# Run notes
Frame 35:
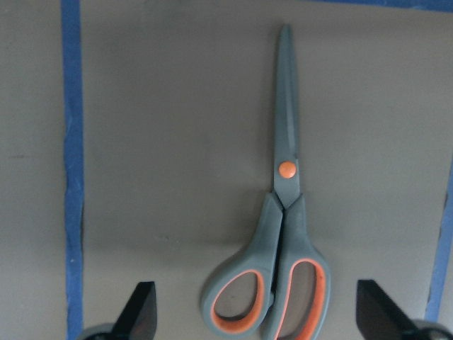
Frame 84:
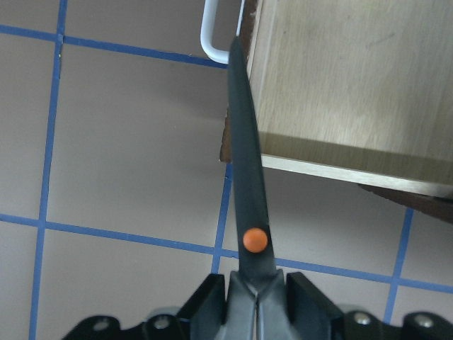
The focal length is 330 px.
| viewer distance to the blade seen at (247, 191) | 14.8cm |
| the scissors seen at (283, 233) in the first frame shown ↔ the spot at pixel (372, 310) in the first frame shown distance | 7.7cm |
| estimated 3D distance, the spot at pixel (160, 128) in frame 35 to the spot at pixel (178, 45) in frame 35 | 4.7cm |
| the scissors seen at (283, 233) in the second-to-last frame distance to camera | 20.0cm |
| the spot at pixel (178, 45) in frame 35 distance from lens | 18.0cm |
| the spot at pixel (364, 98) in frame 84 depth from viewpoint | 29.4cm |
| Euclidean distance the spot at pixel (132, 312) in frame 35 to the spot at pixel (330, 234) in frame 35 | 13.3cm |
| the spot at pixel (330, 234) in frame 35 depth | 20.7cm |
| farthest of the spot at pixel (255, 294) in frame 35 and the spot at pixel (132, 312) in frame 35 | the spot at pixel (255, 294) in frame 35 |
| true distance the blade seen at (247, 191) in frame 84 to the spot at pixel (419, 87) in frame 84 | 22.9cm |
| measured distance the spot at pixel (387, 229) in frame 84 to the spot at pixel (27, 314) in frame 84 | 50.4cm |
